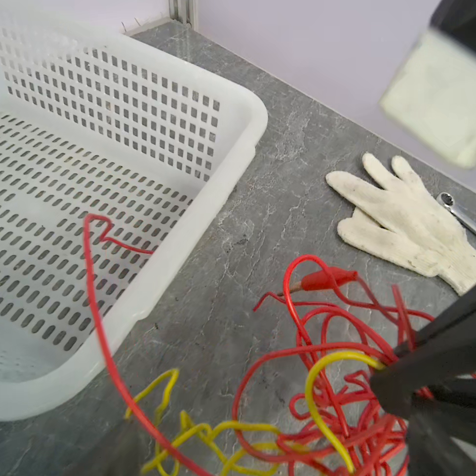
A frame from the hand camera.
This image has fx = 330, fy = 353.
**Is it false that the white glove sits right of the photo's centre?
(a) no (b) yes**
a

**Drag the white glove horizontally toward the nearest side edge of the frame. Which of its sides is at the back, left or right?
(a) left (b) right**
a

